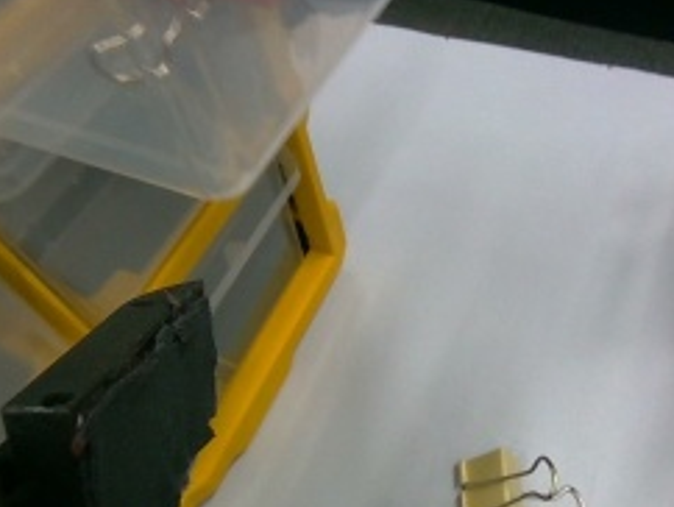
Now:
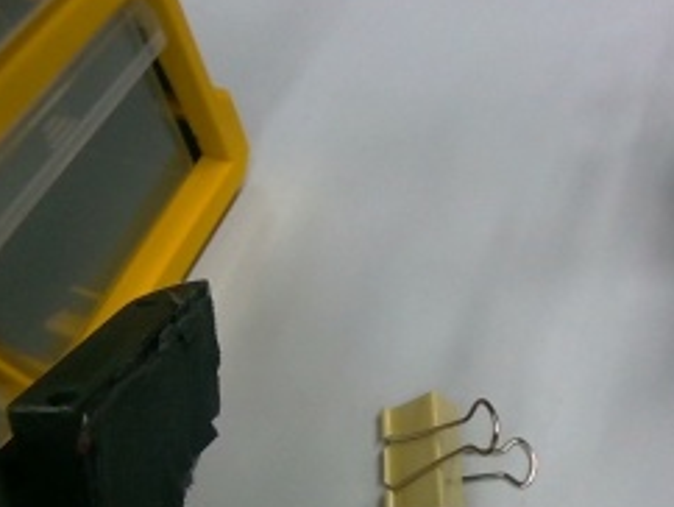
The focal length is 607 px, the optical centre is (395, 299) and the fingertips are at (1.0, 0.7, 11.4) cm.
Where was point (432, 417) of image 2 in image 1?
[501, 468]
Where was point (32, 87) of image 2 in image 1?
[217, 223]
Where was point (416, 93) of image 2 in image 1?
[478, 191]
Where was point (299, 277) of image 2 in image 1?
[386, 348]
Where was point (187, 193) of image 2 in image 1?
[299, 281]
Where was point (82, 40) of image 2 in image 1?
[249, 185]
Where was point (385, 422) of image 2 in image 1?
[462, 470]
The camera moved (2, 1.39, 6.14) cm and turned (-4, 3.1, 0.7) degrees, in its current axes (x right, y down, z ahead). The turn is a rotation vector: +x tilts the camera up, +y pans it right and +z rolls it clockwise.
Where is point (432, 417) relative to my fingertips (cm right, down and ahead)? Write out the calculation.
Match in image 1: (501, 468)
Lens distortion: small
With the camera's turn undone = (501, 468) rotated by (4, -3.1, -0.7) degrees = (468, 421)
Shift in x = 468 - 432 = 36 px
Pixels from centre = 468 - 395 = 73 px
Depth = (focal length * move right - pixels from centre * move ahead) / shift = (607 * 2 - 73 * 6.14) / 36 = (1214 - 448.22) / 36 = 765.78 / 36 = 21.3 cm
Right of the camera = (x - centre x) * depth / focal length = (432 - 395) * 21.3 / 607 = 1.3 cm
Down from the camera = (y - centre y) * depth / focal length = (417 - 299) * 21.3 / 607 = 4.1 cm
From the fingertips = (right, down, depth) - fingertips = (1.3, 4.1, 21.3) - (1.0, 0.7, 11.4) = (0.3, 3.4, 9.9) cm
Would the fingertips close on that exact spot? no
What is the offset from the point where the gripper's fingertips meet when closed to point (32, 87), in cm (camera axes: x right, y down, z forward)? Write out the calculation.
Match in image 1: (217, 223)
Lens distortion: small
With the camera's turn undone = (217, 223) rotated by (4, -3.1, -0.7) degrees = (177, 180)
Shift in x = 177 - 32 = 145 px
Pixels from centre = 177 - 395 = -218 px
Depth = (focal length * move right - pixels from centre * move ahead) / shift = (607 * 2 - (-218) * 6.14) / 145 = (1214 - (-1338.52)) / 145 = 2552.52 / 145 = 17.6 cm
Right of the camera = (x - centre x) * depth / focal length = (32 - 395) * 17.6 / 607 = -10.5 cm
Down from the camera = (y - centre y) * depth / focal length = (87 - 299) * 17.6 / 607 = -6.1 cm
From the fingertips = (right, down, depth) - fingertips = (-10.5, -6.1, 17.6) - (1.0, 0.7, 11.4) = (-11.5, -6.8, 6.2) cm
Would the fingertips close on that exact spot? no
